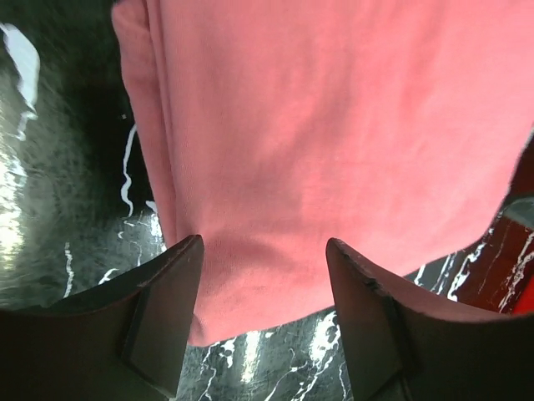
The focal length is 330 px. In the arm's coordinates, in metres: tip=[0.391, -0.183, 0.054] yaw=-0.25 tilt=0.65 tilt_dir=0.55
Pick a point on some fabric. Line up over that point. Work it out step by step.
Fabric: at (365, 123)
Going straight down, the gripper lands at: (246, 227)
Gap right in the image ≈ 0.076 m
Gap up in the image ≈ 0.046 m
Image right, in the arm's axes = (cos(yaw), sin(yaw)) = (cos(-0.25), sin(-0.25)) = (0.969, -0.247)
Image up, in the arm's axes = (-sin(yaw), cos(yaw)) = (0.247, 0.969)
Move = gap right * image right + gap up * image up = 0.076 * (0.969, -0.247) + 0.046 * (0.247, 0.969) = (0.085, 0.026) m
Target = tip + move = (0.391, -0.183) + (0.085, 0.026) = (0.476, -0.157) m
Distance to move = sqrt(0.085^2 + 0.026^2) = 0.089 m
Already lined up (within 0.02 m)? 0.089 >= 0.02, so no
